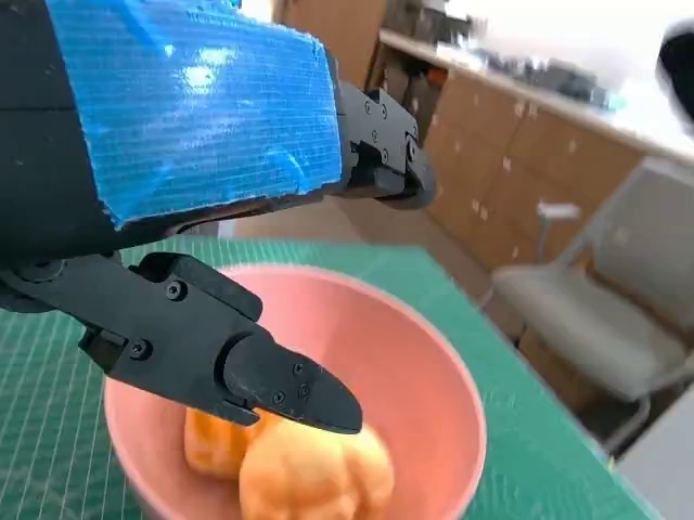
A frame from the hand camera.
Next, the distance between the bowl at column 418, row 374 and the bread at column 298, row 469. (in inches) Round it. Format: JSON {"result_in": 4}
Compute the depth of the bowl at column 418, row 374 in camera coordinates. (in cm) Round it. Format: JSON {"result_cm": 27}
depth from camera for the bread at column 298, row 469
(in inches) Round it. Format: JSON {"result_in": 7}
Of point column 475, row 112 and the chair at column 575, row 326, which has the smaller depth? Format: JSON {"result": "chair at column 575, row 326"}
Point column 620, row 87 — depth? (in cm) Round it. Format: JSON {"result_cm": 181}
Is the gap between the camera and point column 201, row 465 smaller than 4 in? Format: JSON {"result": false}
